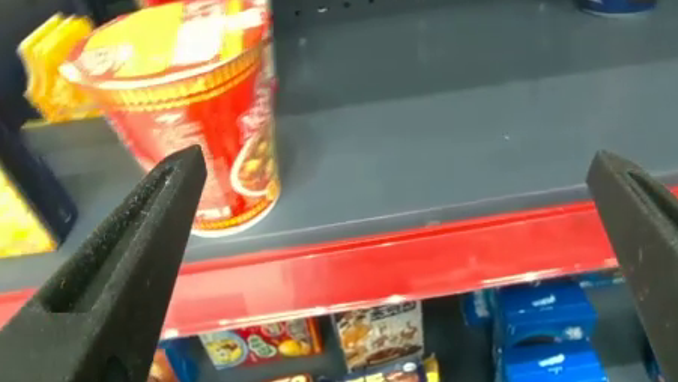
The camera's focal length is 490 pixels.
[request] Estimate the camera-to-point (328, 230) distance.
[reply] 0.269 m, roughly.
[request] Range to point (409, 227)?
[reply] That's 0.267 m.
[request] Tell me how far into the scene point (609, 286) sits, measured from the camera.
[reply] About 0.635 m from the camera.
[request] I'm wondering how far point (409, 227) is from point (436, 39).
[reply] That's roughly 0.214 m.
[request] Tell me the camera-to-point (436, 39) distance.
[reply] It's about 0.414 m away.
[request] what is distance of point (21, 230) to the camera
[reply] Looks like 0.275 m.
